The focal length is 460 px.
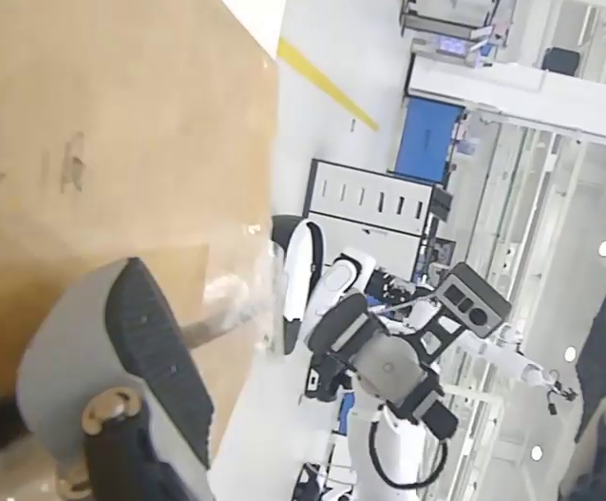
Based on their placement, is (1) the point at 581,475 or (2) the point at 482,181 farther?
(2) the point at 482,181

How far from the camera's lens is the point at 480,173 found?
6307mm

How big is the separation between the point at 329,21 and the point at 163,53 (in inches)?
117.70

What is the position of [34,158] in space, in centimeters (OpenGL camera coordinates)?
(-5.8, 2.0, -10.8)

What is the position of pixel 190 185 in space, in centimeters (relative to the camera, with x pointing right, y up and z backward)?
(-4.0, 2.3, -17.2)

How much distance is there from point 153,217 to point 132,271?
0.050 meters

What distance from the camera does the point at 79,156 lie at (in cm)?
12.0

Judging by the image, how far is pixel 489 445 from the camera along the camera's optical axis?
6.011 metres

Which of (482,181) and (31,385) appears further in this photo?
(482,181)

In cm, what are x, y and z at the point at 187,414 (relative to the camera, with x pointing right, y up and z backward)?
(-2.4, -3.5, -9.8)

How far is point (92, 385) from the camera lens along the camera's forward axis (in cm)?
8.5

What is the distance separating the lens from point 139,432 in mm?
78

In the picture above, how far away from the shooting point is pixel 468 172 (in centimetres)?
636.4

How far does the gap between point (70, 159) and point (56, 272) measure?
0.027 metres

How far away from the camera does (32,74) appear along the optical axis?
104 millimetres

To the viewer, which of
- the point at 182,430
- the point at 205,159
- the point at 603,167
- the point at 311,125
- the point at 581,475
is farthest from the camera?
the point at 603,167

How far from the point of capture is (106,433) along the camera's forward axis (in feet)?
0.252

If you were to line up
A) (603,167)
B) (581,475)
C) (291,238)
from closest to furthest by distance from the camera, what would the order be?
(581,475), (291,238), (603,167)

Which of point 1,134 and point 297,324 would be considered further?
point 297,324

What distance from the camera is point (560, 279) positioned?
560.8 cm

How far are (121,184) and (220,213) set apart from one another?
0.065 meters

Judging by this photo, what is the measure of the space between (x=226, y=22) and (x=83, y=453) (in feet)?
0.499

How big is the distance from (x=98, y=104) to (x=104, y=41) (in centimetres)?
1.5
